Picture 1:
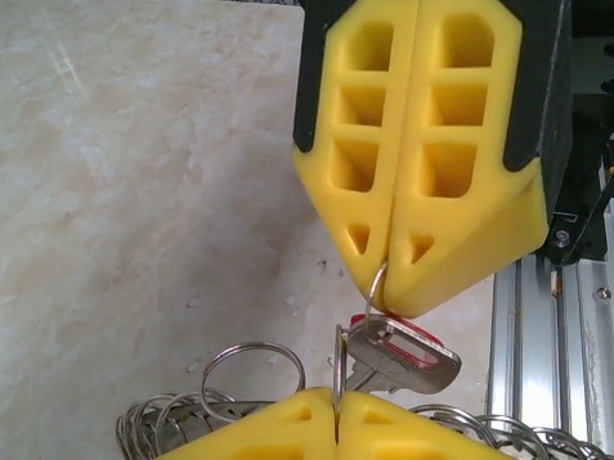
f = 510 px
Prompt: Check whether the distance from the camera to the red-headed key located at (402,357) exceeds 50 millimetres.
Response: yep

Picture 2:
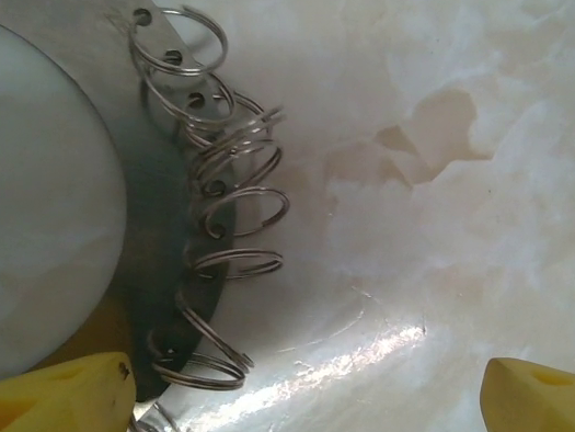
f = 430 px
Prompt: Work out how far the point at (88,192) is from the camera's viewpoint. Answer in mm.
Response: 106 millimetres

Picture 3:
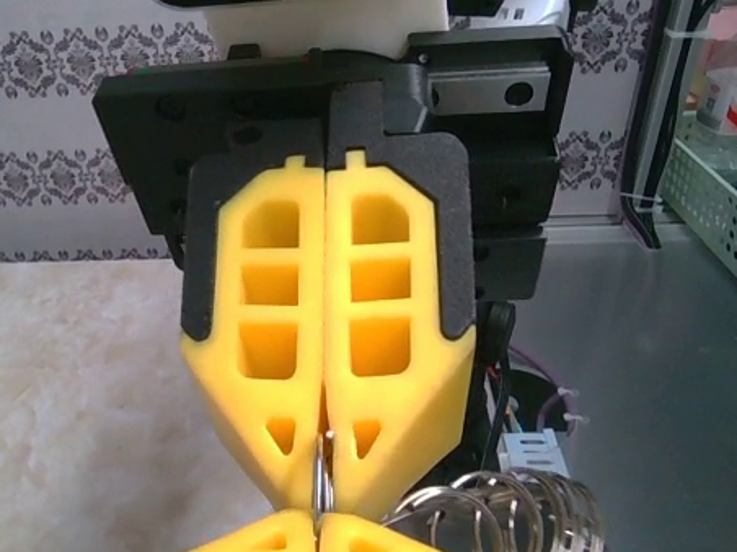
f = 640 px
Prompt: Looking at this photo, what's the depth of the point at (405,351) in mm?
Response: 114 millimetres

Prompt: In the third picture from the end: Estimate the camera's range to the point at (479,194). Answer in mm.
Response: 88 millimetres

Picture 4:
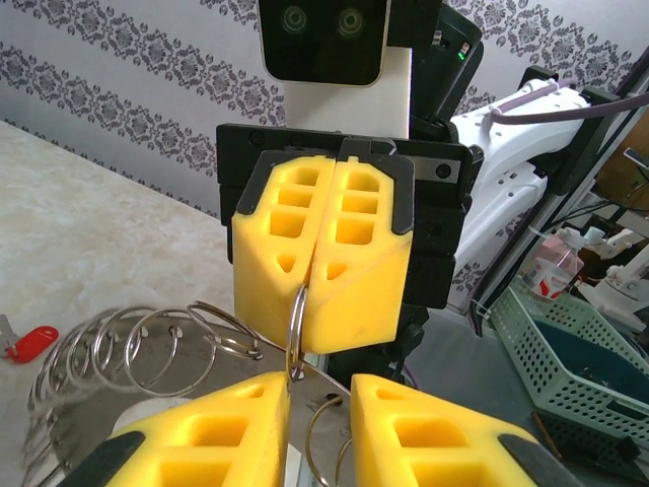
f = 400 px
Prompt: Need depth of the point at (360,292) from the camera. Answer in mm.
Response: 99 millimetres

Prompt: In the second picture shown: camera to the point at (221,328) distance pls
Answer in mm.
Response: 118 millimetres

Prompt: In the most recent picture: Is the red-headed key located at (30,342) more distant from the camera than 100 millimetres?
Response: yep

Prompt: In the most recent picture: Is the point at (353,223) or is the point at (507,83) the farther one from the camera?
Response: the point at (507,83)

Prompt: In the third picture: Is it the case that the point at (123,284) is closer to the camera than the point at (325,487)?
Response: nope

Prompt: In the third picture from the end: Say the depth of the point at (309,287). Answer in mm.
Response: 126 millimetres

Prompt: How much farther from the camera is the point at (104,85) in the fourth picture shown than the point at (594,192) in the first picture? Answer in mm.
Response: 310 millimetres

